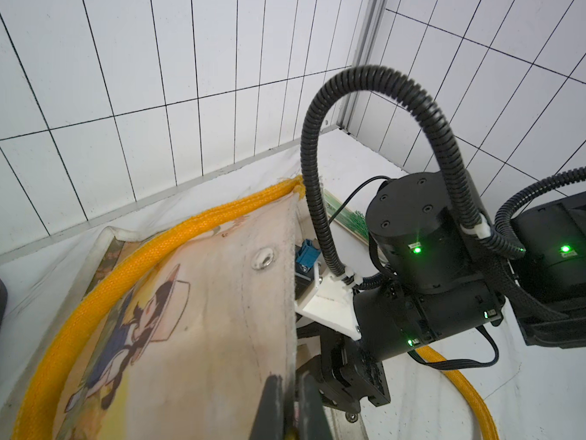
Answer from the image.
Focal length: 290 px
Does the camera see pixel (x=19, y=136) at a greater distance than pixel (x=124, y=187)?
Answer:
No
In this picture, how far from the camera is pixel (x=462, y=180)? [centimetres] Leave out the unit.
Answer:
13.5
Given pixel (x=31, y=375) and pixel (x=494, y=266), return the one farther from the camera.
Answer:
pixel (x=31, y=375)
Estimate depth: pixel (x=578, y=89). [centimetres] Leave out the unit.
Answer:
52.9
Give me the direct distance from pixel (x=169, y=34) to pixel (x=124, y=187). [centimetres] Leave out the unit.
Answer:
22.7
From this vantage point, how far off is pixel (x=169, y=34)? [centimetres] Leave out the unit.
Answer:
40.1
